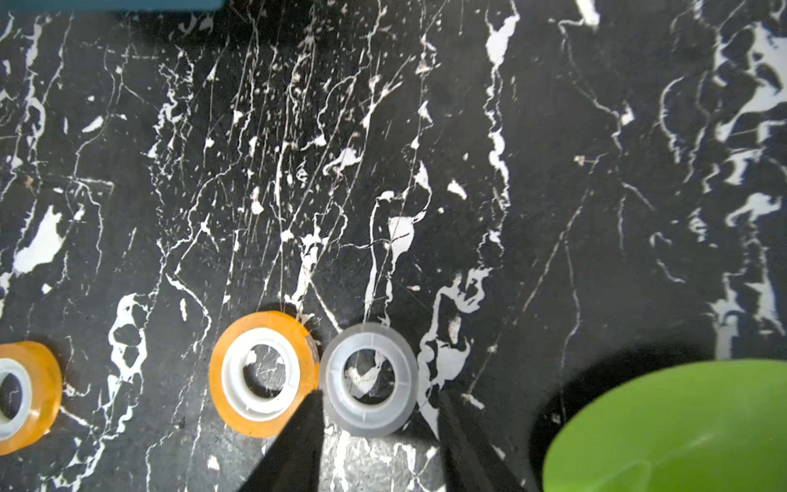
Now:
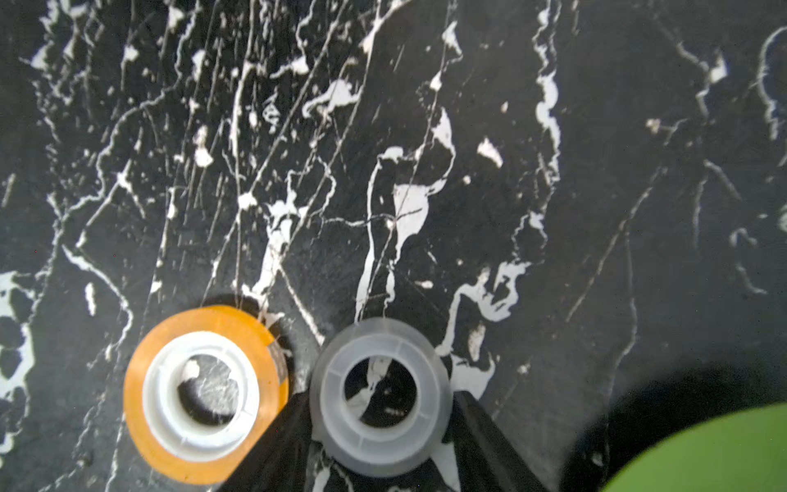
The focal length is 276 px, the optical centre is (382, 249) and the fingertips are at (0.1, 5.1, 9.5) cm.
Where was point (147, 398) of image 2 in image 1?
[224, 377]
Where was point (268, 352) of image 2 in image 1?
[305, 342]
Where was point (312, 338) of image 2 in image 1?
[334, 331]
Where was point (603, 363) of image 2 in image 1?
[555, 342]
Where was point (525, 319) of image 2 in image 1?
[491, 310]
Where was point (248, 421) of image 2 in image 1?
[292, 392]
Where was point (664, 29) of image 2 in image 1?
[582, 90]
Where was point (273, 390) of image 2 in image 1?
[309, 369]
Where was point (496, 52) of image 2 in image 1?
[457, 118]
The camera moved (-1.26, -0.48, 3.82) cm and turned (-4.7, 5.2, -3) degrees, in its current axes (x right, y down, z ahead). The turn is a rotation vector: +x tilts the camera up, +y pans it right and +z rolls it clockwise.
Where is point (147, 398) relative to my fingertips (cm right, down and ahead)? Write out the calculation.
In image 1: (224, 377)
Lens distortion: small
Corrected for the turn = (224, 377) rotated by (4.7, -5.2, 3) degrees = (189, 348)
Disparity in y = 348 − 398 = -50 px
Pixels from centre = 348 − 249 = 99 px
Depth = (focal length × move down − pixels from centre × move ahead) / disparity = (276 × (-0.48) − 99 × 3.82) / (-50) = (-132.48 − 378.18) / (-50) = -510.66 / (-50) = 10.2 cm
Right of the camera ≈ -8.7 cm
Down from the camera ≈ 5.2 cm
From the fingertips = (right, down, depth) − fingertips = (-8.7, 5.2, 10.2) − (0.1, 5.1, 9.5) = (-8.8, 0.1, 0.7) cm
Between the fingers? no
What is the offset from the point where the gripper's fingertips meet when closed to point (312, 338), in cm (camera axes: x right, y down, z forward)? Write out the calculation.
In image 1: (334, 331)
Lens distortion: small
Corrected for the turn = (334, 331) rotated by (4.7, -5.2, 3) degrees = (305, 305)
Disparity in y = 305 − 338 = -33 px
Pixels from centre = 305 − 249 = 56 px
Depth = (focal length × move down − pixels from centre × move ahead) / disparity = (276 × (-0.48) − 56 × 3.82) / (-33) = (-132.48 − 213.92) / (-33) = -346.4 / (-33) = 10.5 cm
Right of the camera ≈ -2.7 cm
Down from the camera ≈ 3.2 cm
From the fingertips = (right, down, depth) − fingertips = (-2.7, 3.2, 10.5) − (0.1, 5.1, 9.5) = (-2.8, -1.9, 1.0) cm
Between the fingers? no
